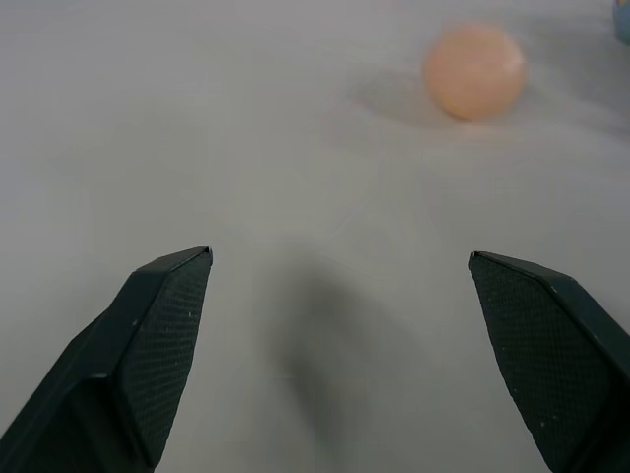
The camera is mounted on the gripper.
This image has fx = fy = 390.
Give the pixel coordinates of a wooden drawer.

not in this picture

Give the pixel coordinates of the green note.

not visible

For this image, determine the depth of the egg at (x=472, y=70). Measure in centimetres.

~17.2 centimeters

